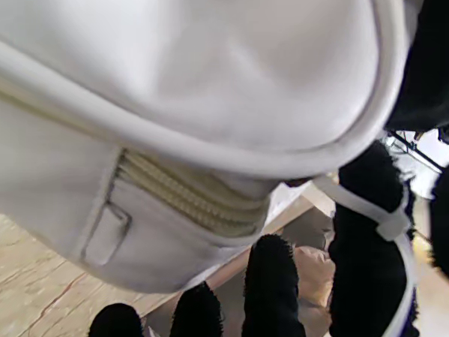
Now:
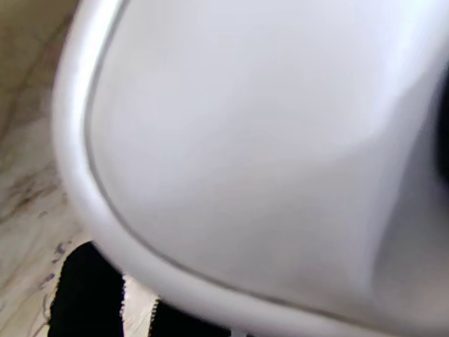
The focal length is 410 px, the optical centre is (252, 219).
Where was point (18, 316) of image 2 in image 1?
out of view
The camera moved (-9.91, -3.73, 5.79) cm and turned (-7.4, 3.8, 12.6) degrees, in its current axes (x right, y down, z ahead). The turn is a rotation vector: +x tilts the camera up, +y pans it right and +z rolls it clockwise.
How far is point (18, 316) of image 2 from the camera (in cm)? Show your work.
Same point in image 1: out of view, so can't triangulate
Depth ≈ 13.5 cm
